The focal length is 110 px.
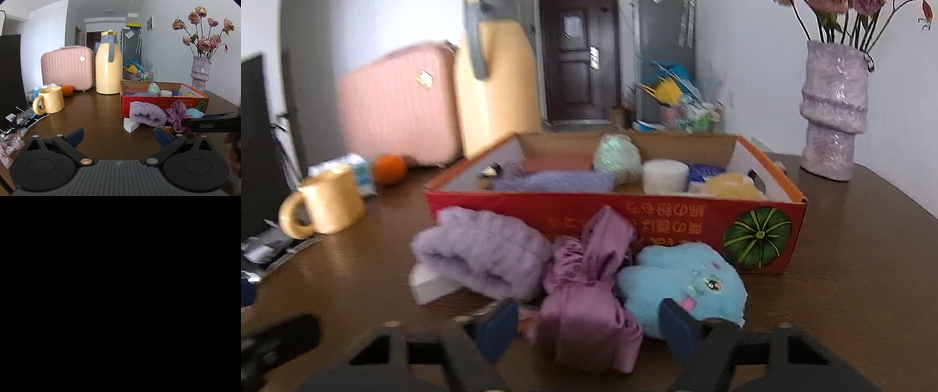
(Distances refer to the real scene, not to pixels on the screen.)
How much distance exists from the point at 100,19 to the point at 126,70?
106.13 inches

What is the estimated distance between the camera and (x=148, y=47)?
2298mm

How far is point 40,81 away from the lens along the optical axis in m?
2.506

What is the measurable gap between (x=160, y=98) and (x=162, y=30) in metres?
1.729

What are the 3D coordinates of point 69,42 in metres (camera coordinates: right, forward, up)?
(-1.369, 2.513, 1.588)

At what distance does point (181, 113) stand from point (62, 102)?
39.7cm

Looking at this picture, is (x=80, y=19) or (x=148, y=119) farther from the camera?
(x=80, y=19)

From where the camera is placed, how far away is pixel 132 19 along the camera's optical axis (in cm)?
303.1

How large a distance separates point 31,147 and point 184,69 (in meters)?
1.377

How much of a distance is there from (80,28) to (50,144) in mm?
4447

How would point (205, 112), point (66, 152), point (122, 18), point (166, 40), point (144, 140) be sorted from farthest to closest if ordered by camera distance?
point (122, 18) → point (166, 40) → point (205, 112) → point (144, 140) → point (66, 152)

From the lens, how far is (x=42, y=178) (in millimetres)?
36

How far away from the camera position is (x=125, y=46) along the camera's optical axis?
2862 mm

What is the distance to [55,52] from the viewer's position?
0.479 meters

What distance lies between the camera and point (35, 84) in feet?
8.272

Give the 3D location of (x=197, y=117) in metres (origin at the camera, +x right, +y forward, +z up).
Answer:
(0.220, 0.262, -0.044)

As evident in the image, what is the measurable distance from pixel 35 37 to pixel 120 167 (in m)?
3.499

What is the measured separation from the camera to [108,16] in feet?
11.190

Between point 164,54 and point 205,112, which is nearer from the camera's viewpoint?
point 205,112

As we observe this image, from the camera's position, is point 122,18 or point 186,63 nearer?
point 186,63

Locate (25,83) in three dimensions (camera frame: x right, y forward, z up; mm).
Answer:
(-2825, 2476, 519)

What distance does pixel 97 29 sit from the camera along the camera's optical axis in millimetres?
4016

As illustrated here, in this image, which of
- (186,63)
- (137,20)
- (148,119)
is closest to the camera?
(148,119)
